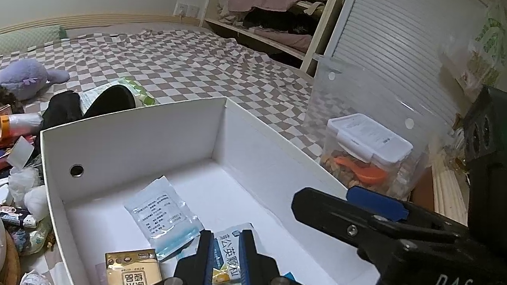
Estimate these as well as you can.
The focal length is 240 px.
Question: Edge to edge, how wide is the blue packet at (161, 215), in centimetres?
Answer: 6.3 centimetres

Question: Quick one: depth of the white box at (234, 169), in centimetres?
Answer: 37.3 centimetres

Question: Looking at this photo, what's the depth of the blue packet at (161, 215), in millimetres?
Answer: 274 millimetres

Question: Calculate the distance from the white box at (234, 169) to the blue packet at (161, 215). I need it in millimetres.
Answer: 146 millimetres

